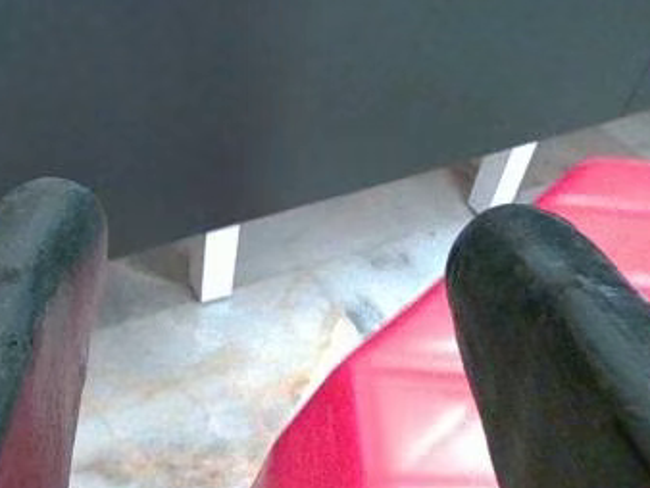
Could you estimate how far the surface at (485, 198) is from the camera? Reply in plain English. In this image, the depth of the surface at (485, 198) is roughly 104.2 centimetres.
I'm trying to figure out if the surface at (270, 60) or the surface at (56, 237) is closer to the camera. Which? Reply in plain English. Between the surface at (270, 60) and the surface at (56, 237), the one closer to the camera is the surface at (56, 237).
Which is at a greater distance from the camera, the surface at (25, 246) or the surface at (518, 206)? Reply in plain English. Of the surface at (25, 246) and the surface at (518, 206), the one sitting further away is the surface at (518, 206).
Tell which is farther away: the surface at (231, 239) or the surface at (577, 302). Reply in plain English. Comparing the surface at (577, 302) and the surface at (231, 239), the more distant object is the surface at (231, 239).
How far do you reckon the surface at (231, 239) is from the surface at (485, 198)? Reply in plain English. The distance separating the surface at (231, 239) and the surface at (485, 198) is roughly 38.3 centimetres.
